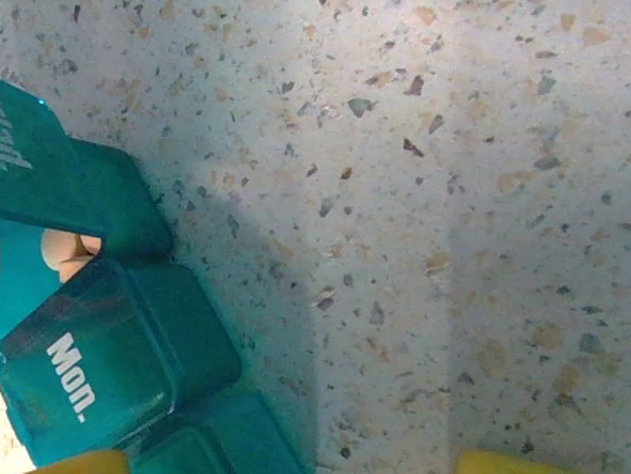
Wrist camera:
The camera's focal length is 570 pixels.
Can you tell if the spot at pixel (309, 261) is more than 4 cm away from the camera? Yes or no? yes
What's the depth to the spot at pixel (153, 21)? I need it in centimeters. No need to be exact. 12 cm
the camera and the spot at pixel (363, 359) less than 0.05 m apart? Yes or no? no
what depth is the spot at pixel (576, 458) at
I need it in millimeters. 87 mm
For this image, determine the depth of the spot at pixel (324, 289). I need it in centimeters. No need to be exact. 10 cm
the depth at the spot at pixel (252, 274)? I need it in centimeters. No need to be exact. 11 cm
